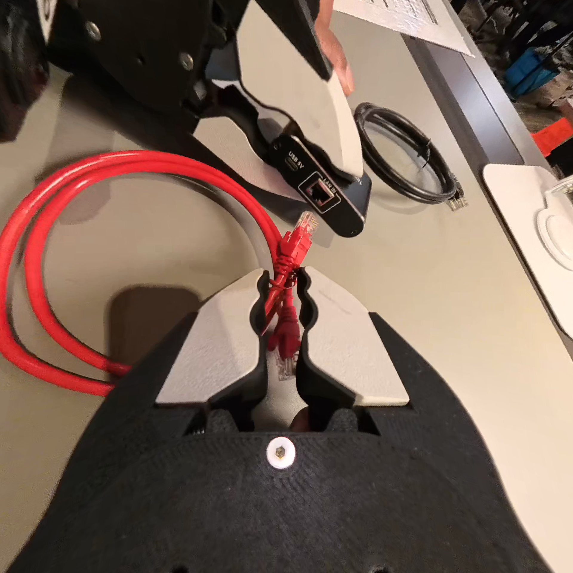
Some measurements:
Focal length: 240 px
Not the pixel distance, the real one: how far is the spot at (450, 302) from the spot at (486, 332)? Just about 1.7 inches.
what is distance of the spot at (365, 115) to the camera The depth is 8.3 inches.
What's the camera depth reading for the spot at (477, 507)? Roughly 1.8 inches from the viewpoint.
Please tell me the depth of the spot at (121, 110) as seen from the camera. Its depth is about 6.8 inches.
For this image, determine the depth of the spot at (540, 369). Close to 8.7 inches.
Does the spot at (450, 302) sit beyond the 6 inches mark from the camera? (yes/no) yes
